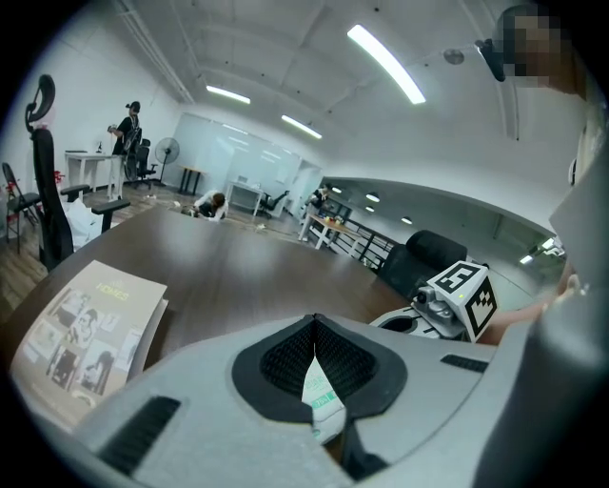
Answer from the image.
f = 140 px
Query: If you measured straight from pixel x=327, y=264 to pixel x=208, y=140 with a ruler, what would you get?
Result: About 5.184 meters
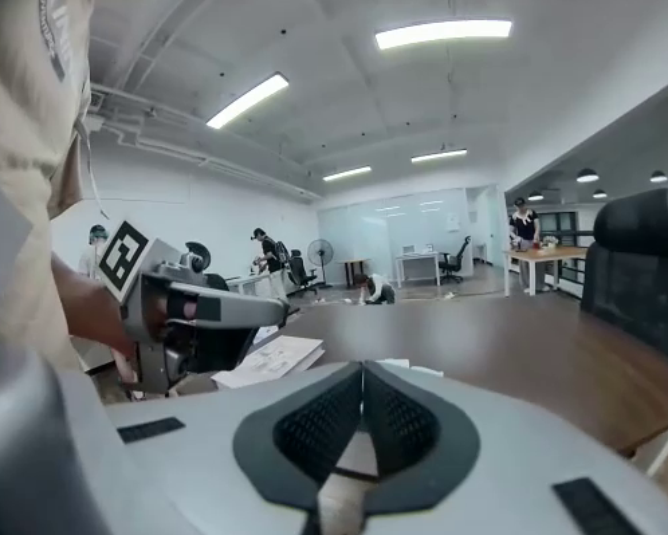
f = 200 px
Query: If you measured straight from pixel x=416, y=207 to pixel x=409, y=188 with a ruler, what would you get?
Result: About 0.536 meters
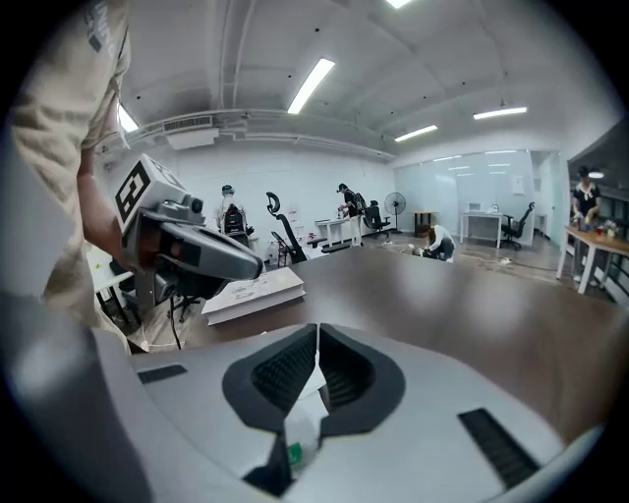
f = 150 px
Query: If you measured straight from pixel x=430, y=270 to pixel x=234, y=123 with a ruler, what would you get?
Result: About 3.627 meters
